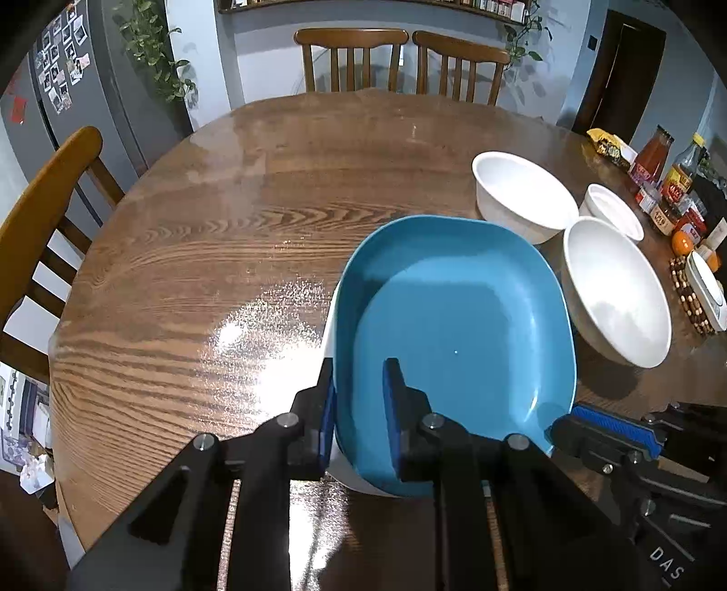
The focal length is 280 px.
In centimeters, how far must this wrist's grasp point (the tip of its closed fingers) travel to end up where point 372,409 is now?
2.2

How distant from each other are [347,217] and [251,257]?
3.67 inches

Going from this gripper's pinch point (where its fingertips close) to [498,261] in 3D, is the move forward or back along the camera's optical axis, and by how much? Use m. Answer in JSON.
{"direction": "forward", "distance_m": 0.021}

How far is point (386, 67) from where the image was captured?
3.027ft

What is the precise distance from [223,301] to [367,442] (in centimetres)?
15.6

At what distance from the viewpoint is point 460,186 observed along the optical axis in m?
0.286

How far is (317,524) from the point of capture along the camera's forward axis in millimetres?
119

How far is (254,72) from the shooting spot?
3.085 ft

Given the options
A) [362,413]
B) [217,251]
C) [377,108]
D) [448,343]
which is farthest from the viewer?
[377,108]

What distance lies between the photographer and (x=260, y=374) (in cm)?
16.9

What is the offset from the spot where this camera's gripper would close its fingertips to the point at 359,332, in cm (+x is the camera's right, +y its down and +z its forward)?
(-0.3, -1.8, 0.1)

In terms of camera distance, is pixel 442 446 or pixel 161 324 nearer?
pixel 442 446

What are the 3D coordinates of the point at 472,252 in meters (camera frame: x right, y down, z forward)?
(0.062, -0.026, 0.152)

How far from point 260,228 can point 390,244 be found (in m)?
0.153

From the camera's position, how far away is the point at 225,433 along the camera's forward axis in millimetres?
146

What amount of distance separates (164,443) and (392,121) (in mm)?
488

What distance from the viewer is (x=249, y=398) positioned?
15.9 cm

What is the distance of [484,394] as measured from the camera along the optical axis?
128 millimetres

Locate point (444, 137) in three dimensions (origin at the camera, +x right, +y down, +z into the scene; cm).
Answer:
(11.7, -23.9, 35.6)

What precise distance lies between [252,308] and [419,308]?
12.4 cm

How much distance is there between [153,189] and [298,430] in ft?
1.328

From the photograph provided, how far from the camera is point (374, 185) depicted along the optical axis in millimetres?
278

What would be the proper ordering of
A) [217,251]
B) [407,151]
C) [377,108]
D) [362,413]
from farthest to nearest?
[377,108] → [407,151] → [217,251] → [362,413]

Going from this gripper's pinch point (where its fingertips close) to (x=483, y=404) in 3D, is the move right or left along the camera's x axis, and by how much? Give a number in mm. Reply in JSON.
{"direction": "right", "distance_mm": 60}

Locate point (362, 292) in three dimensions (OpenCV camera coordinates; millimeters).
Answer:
(-1, -2, 137)

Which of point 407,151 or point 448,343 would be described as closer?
point 448,343

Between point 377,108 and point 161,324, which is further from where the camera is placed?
point 377,108
